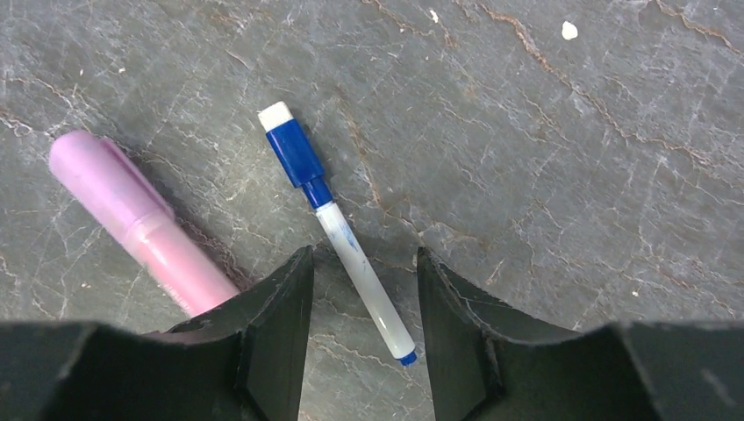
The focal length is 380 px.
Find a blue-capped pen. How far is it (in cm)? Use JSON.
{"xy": [298, 158], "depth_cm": 14.1}
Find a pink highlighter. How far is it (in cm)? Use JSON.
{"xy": [91, 167], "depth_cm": 13.2}
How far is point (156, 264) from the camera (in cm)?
13.1
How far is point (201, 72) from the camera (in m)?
0.15
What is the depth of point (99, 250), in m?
0.15
